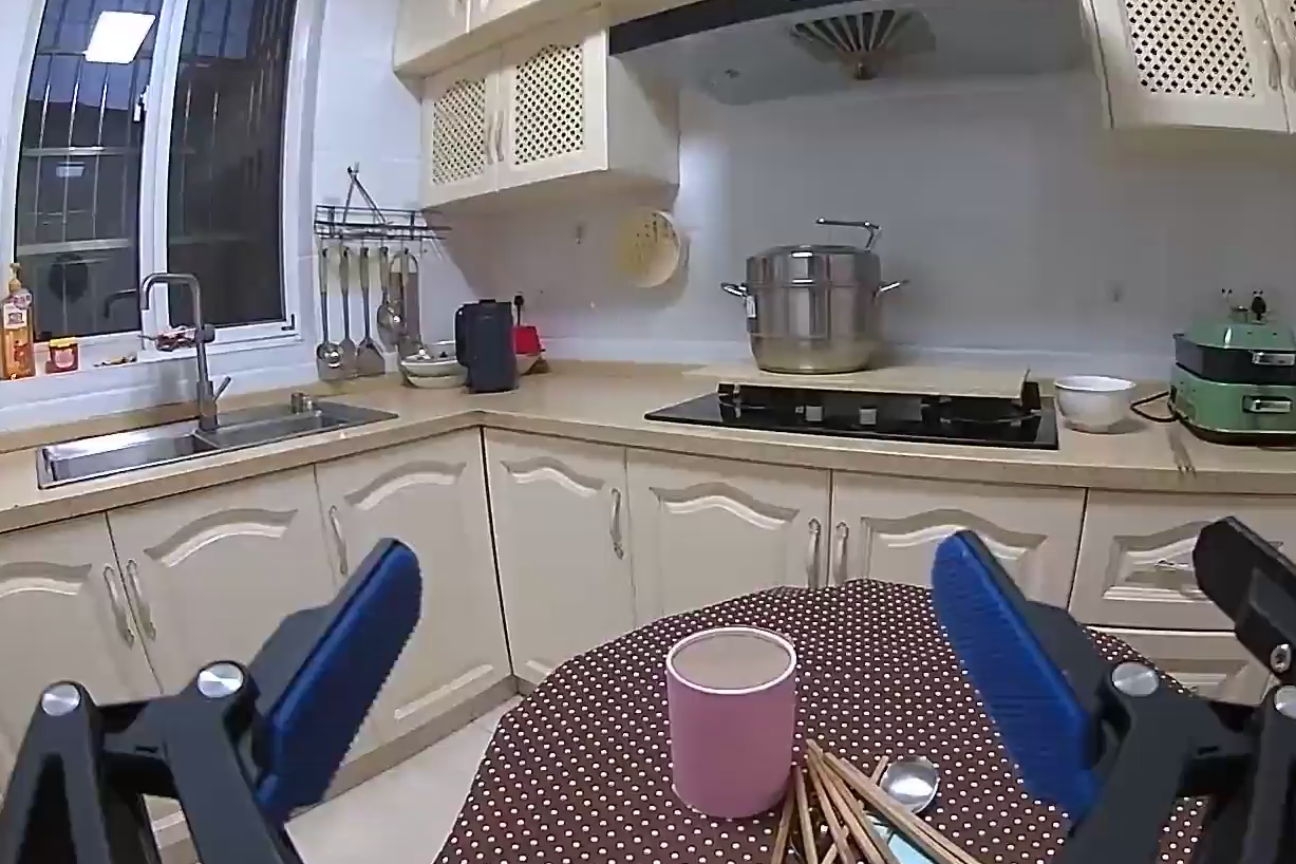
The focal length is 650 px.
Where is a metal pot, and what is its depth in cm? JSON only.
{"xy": [812, 300], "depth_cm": 118.9}
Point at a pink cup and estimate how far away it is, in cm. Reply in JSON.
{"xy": [742, 763], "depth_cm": 33.4}
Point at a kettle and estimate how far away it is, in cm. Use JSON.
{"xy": [484, 324], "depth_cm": 157.5}
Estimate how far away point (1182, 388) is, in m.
0.876
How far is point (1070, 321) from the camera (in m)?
1.224
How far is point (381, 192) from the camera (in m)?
1.740
